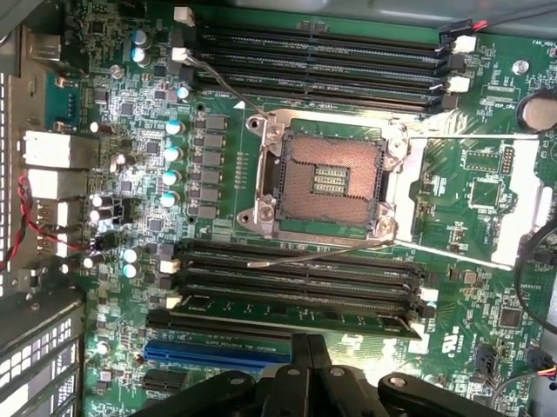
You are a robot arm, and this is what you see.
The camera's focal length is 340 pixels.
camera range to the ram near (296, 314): 20 cm.
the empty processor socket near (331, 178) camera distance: 20 cm.
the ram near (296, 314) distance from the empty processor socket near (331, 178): 8 cm.
